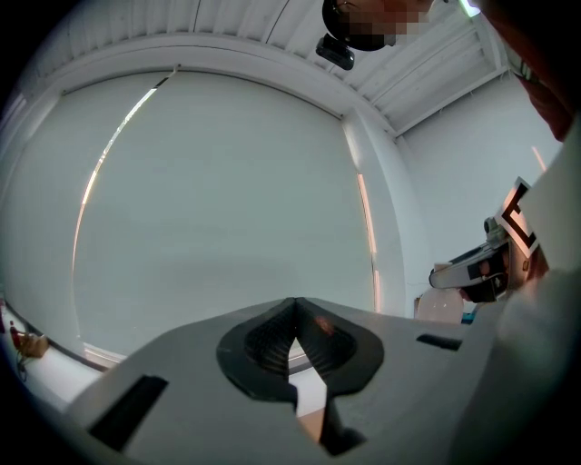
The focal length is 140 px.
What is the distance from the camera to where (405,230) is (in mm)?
867

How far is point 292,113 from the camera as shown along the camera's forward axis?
93.0 cm

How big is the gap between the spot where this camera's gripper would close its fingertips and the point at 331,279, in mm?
675

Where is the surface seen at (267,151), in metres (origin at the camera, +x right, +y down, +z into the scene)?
(-0.139, -0.459, 0.717)

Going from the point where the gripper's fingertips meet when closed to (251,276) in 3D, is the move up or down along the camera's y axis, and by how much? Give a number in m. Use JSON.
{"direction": "down", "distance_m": 0.133}

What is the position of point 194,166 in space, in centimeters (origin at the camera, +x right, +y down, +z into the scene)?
(-44.5, -29.6, 51.9)

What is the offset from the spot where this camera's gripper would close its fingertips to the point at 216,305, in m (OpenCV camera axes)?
(-0.292, 0.230, 0.334)

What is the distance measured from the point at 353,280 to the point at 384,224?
0.48 m

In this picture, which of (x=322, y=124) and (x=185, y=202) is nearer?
(x=185, y=202)

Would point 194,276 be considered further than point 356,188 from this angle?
No

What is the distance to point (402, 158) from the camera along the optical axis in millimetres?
1529

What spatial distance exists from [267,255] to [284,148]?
2.154ft

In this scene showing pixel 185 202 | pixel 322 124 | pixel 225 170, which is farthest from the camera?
pixel 322 124

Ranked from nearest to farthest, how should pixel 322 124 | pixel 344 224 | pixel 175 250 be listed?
pixel 175 250, pixel 344 224, pixel 322 124

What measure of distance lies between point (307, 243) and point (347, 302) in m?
0.44

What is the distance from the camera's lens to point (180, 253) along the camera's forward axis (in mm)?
431

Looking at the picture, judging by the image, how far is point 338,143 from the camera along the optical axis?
3.656 ft

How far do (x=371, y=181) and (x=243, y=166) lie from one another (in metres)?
0.99

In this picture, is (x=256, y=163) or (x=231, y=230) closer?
(x=231, y=230)

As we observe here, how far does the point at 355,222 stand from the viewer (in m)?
0.93

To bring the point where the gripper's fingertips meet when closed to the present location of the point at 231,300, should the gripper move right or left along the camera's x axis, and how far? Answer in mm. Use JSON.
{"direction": "left", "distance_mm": 242}

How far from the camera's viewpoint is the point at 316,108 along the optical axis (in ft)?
3.75

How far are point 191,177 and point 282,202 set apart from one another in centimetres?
44.8

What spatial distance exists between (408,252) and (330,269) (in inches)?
26.11

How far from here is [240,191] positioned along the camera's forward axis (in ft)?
1.95

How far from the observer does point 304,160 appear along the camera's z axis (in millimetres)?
834

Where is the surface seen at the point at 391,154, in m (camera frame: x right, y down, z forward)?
(1.125, -0.858, 1.224)
